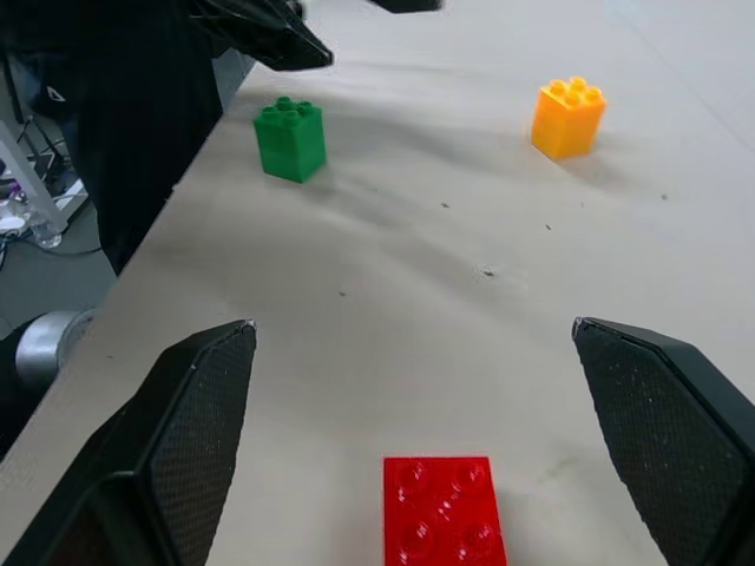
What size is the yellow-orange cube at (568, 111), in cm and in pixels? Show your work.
Actual span: about 5.3 cm
Edges: (553, 158), (580, 78)
Span in pixels = sqrt((580 - 553)^2 + (158 - 78)^2) = 84 px
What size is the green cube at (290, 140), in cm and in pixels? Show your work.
Actual span: about 5.2 cm
Edges: (285, 96), (295, 181)
Span in pixels = sqrt((295 - 285)^2 + (181 - 96)^2) = 86 px
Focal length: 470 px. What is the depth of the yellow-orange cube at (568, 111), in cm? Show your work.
Distance = focal length * actual span / span in pixels = 470 * 5.3 / 84 = 29.7 cm
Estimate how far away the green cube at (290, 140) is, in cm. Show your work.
Distance = focal length * actual span / span in pixels = 470 * 5.2 / 86 = 28.4 cm
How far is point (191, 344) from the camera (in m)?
0.08
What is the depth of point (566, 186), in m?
0.28
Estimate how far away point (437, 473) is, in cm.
12.7
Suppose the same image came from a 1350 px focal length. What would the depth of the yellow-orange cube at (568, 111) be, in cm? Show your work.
Distance = focal length * actual span / span in pixels = 1350 * 5.3 / 84 = 85.2 cm
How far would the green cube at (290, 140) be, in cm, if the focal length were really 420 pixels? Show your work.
Distance = focal length * actual span / span in pixels = 420 * 5.2 / 86 = 25.4 cm
